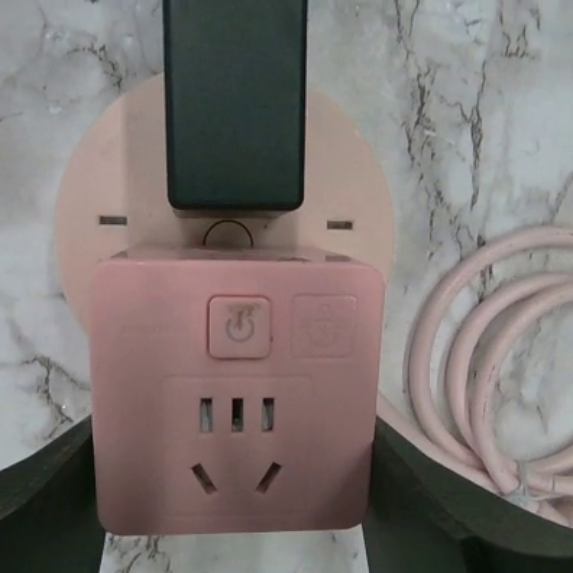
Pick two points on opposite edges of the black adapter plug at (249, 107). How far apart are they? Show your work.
Real size ~ 3.2 cm
Edge pixels: (165, 107), (304, 107)
Apparent size = 304 - 165 = 139 px
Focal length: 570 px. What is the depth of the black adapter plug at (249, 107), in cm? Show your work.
Depth = focal length * real size / apparent size = 570 * 3.2 / 139 = 13.1 cm
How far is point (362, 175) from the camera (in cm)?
16.5
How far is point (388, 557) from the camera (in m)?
0.116
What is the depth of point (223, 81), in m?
0.127
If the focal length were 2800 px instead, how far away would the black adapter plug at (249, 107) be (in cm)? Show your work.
Depth = focal length * real size / apparent size = 2800 * 3.2 / 139 = 64.5 cm
